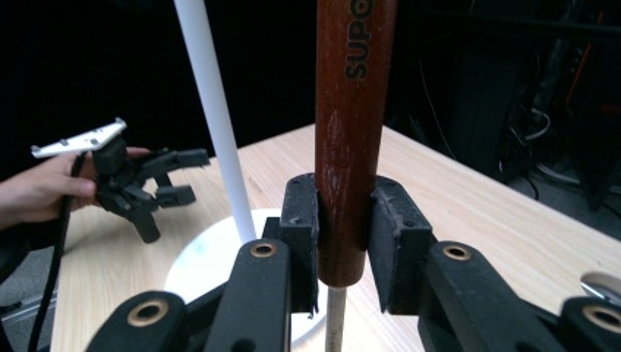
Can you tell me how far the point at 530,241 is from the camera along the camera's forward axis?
1.280 ft

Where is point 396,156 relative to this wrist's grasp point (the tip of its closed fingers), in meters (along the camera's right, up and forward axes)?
(0.148, 0.042, 0.468)

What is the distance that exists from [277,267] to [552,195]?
1.708m

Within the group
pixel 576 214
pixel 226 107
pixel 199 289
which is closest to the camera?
pixel 226 107

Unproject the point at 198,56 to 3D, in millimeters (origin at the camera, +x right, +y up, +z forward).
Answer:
(-82, 88, 234)

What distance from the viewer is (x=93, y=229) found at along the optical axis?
48.0cm

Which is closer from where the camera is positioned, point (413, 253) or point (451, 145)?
point (413, 253)

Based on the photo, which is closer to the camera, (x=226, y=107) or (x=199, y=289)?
(x=226, y=107)

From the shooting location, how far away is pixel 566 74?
139.9 centimetres

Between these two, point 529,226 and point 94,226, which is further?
point 94,226

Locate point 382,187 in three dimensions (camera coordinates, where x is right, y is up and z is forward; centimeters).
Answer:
(2.1, -0.3, 9.2)

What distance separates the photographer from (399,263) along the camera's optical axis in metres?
0.074

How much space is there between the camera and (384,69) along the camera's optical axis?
0.075 m

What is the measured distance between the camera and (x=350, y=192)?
0.086 metres

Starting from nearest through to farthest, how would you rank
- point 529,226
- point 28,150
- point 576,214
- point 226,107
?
point 226,107 → point 529,226 → point 28,150 → point 576,214

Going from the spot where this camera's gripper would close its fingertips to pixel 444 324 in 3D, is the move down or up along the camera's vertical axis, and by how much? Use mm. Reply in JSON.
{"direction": "down", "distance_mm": 26}

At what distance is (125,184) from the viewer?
37.5 cm

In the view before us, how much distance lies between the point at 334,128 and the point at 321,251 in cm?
4.0

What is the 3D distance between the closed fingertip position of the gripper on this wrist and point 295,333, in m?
0.245

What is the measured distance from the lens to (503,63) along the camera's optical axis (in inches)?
45.06

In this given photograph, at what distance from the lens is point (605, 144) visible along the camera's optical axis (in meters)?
1.230

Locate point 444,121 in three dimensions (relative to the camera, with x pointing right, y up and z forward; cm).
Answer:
(60.2, 24.5, 142.0)

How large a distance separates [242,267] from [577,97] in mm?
1866

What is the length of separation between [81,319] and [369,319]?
0.319 meters

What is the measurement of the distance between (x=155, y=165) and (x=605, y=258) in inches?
21.69

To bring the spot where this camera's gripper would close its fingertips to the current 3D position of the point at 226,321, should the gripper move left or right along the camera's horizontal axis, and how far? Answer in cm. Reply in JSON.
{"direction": "left", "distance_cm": 2.2}

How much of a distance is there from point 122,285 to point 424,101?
53.71 inches
